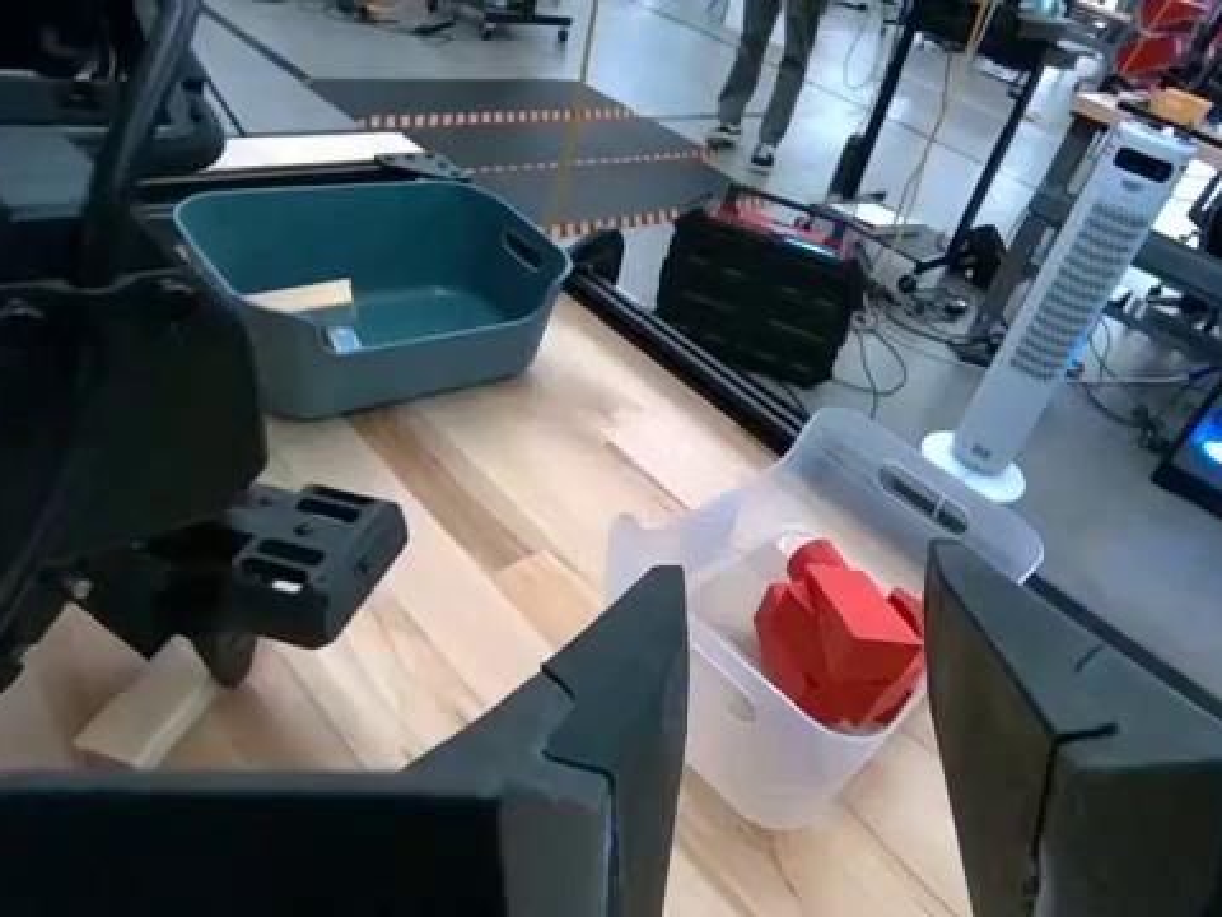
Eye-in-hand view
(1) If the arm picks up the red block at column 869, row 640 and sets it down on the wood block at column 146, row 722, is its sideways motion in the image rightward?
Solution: no
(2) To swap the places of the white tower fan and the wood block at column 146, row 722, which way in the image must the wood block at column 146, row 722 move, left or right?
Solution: right
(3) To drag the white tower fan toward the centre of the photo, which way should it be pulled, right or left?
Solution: left
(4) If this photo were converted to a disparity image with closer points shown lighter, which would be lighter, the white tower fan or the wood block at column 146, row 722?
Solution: the wood block
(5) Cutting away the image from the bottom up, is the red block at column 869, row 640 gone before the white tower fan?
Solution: yes
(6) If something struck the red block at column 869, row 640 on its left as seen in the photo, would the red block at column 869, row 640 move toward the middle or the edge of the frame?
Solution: the edge
